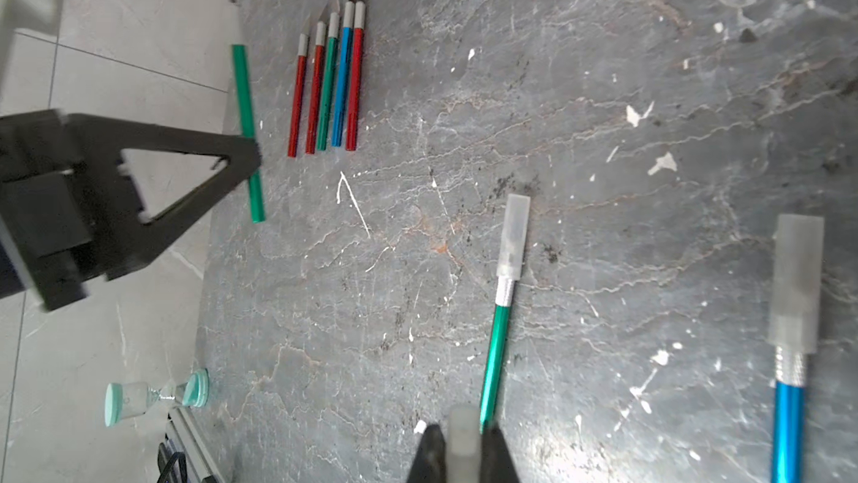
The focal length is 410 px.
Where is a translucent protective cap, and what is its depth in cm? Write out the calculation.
Position in the image: (514, 230)
Opposite edges: (507, 277), (519, 195)
Apparent size = √((519 − 507)² + (277 − 195)²) = 83 px
Actual size ≈ 4.0 cm
Distance from the camera = focal length × actual size ÷ apparent size = 410 × 4.0 ÷ 83 = 19.8 cm
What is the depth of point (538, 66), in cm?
21.7
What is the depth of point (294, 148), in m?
0.41
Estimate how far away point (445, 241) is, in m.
0.25
